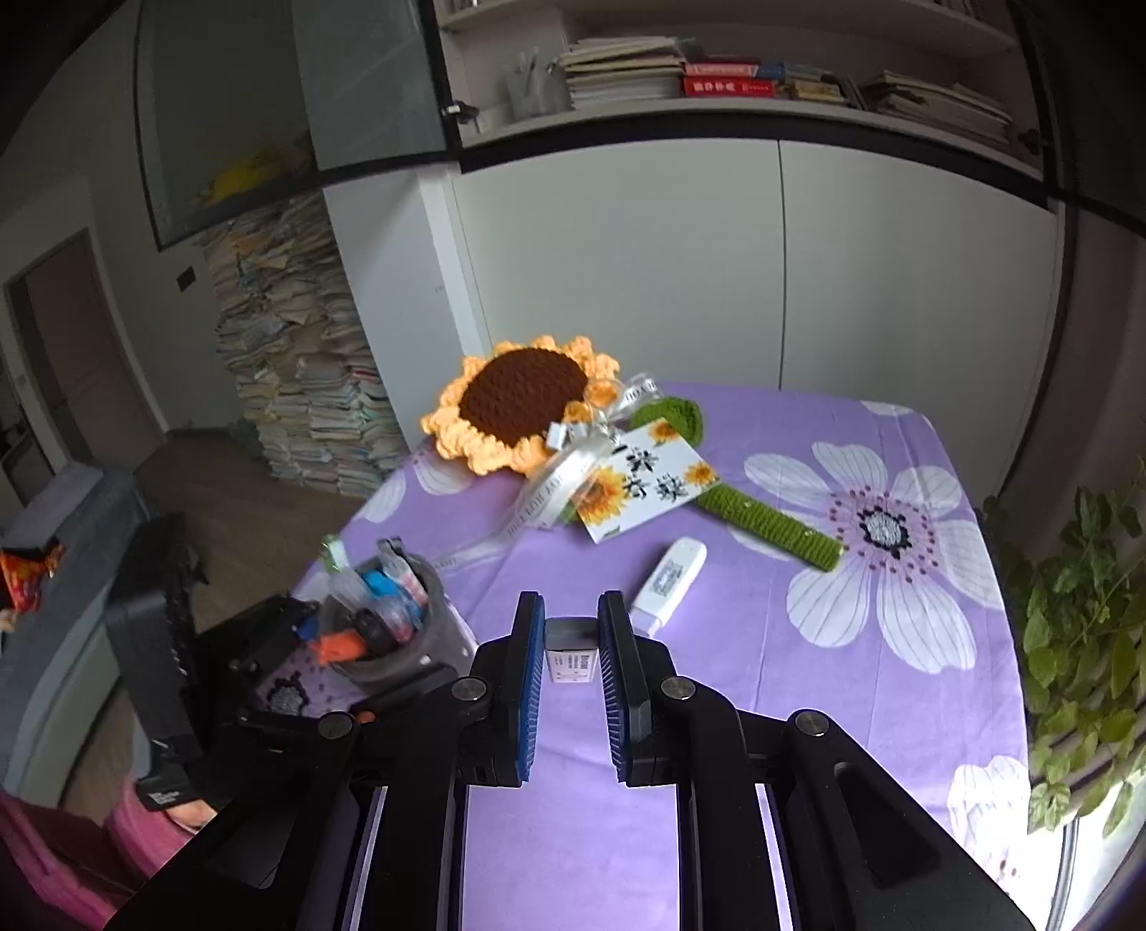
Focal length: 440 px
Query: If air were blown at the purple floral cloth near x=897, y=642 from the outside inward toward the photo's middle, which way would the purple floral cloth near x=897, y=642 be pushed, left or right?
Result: left
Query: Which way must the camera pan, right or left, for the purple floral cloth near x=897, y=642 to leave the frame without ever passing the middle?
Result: left
